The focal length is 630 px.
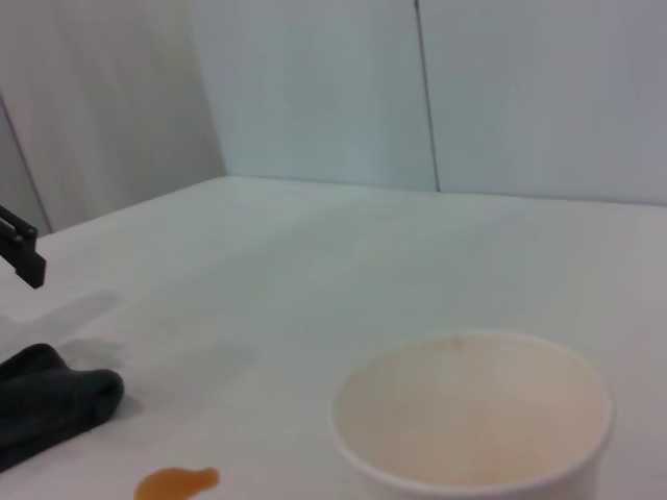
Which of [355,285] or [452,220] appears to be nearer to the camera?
[355,285]

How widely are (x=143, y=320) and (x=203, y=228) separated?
0.21 meters

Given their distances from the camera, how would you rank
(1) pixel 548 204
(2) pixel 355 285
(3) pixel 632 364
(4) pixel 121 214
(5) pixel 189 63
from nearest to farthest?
(3) pixel 632 364 < (2) pixel 355 285 < (1) pixel 548 204 < (4) pixel 121 214 < (5) pixel 189 63

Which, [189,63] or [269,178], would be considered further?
[189,63]

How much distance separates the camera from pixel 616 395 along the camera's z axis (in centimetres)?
28.6

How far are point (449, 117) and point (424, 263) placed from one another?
17.8 centimetres

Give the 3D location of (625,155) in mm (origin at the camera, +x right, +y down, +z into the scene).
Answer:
(218, -74, 486)

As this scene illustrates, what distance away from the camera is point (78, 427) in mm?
330

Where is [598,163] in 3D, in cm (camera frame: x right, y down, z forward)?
(20.4, -7.1, 50.3)

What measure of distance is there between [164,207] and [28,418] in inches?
19.14

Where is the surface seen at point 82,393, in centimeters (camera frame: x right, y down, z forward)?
(-13.5, 7.4, 33.4)

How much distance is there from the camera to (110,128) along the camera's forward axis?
136.5 centimetres

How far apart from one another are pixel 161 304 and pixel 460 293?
0.769 ft

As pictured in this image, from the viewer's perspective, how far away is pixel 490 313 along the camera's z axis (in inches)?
14.94

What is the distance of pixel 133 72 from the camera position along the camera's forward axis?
1224 mm

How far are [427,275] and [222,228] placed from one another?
283 millimetres

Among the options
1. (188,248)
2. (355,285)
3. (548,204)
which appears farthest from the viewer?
(188,248)

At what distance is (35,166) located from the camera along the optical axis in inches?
68.83

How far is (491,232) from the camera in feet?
1.66

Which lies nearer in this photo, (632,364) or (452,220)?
(632,364)

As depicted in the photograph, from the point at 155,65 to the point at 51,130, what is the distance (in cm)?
56.8

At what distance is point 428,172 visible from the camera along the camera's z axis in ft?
2.06

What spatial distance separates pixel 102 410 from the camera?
33.4cm
